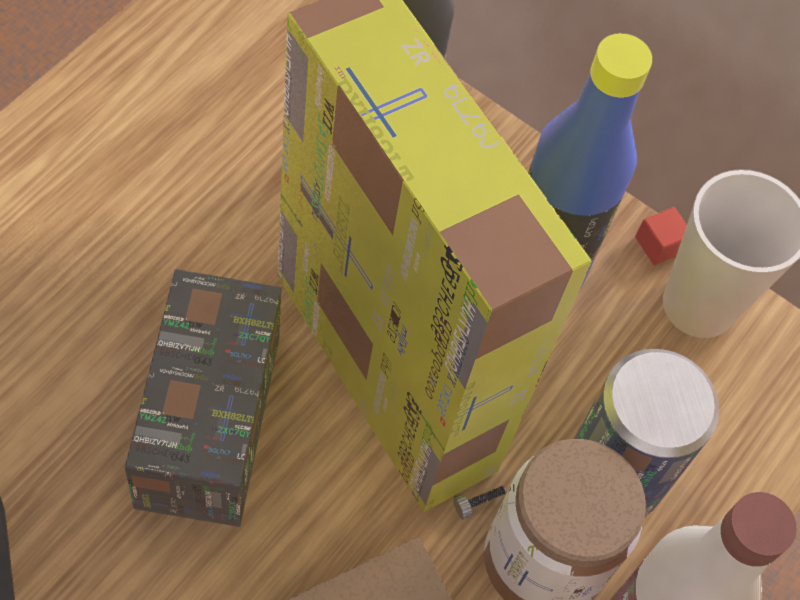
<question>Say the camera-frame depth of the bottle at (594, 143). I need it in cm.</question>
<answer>78.6 cm</answer>
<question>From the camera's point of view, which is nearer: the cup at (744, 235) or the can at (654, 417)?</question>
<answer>The can</answer>
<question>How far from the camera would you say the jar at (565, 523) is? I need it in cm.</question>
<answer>74.0 cm</answer>
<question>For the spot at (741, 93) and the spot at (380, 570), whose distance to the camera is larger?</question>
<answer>The spot at (741, 93)</answer>
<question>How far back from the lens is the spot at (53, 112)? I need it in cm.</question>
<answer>96.5 cm</answer>
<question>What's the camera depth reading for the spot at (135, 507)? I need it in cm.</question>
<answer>83.4 cm</answer>
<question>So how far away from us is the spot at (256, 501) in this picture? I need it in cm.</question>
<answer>84.7 cm</answer>
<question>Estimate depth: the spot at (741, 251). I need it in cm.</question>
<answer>91.6 cm</answer>
